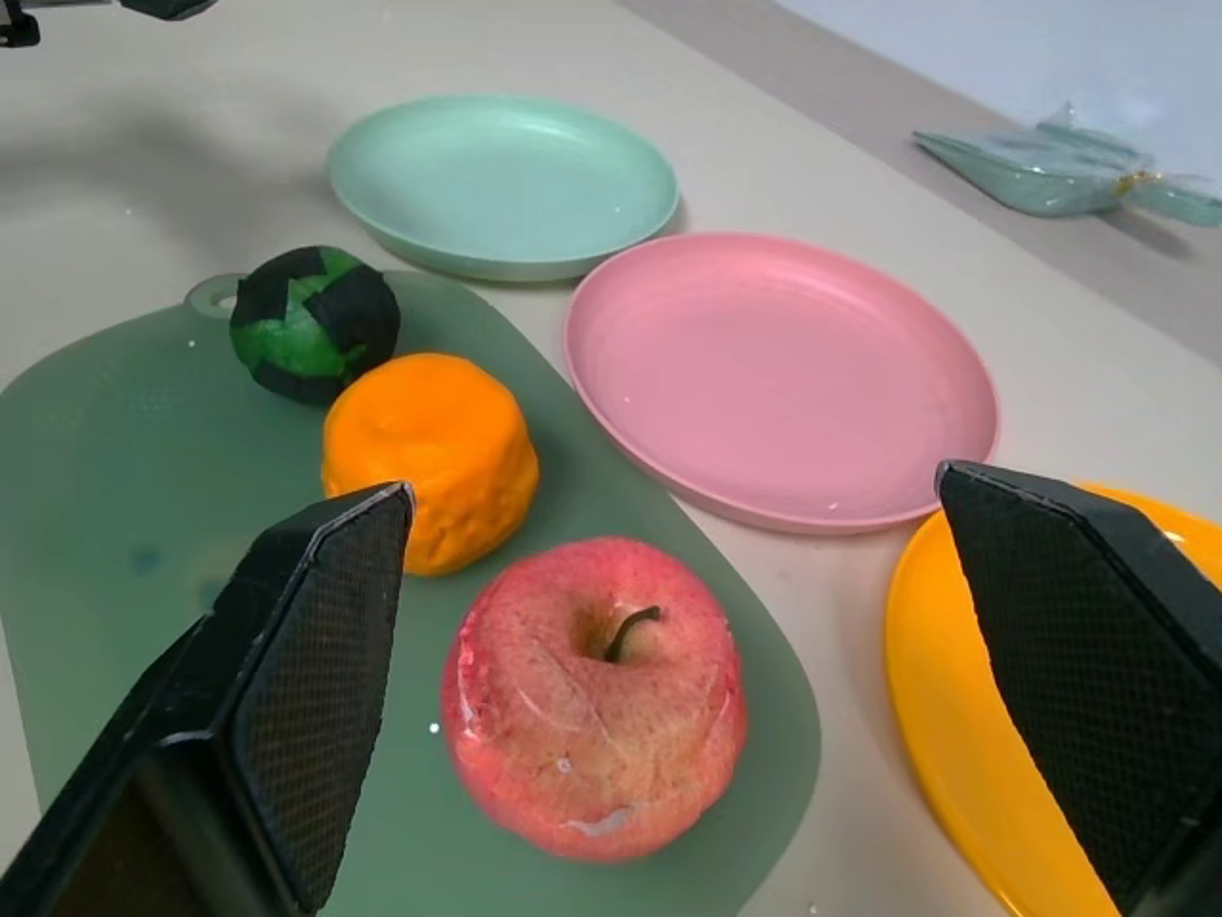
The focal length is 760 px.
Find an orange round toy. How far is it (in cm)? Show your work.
Pixel: (426, 421)
Endpoints: (355, 385), (513, 532)
Size in pixels = √((513 − 355)² + (532 − 385)²) = 216 px
Actual size ≈ 6.9 cm
Depth = focal length × actual size / size in pixels = 760 × 6.9 / 216 = 24.3 cm
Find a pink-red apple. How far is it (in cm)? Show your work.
Pixel: (596, 705)
Endpoints: (544, 553), (645, 854)
Size in pixels = √((645 − 544)² + (854 − 553)²) = 317 px
Actual size ≈ 7.2 cm
Depth = focal length × actual size / size in pixels = 760 × 7.2 / 317 = 17.3 cm
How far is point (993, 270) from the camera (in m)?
0.447
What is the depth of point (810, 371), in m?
0.354
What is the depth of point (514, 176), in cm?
45.5
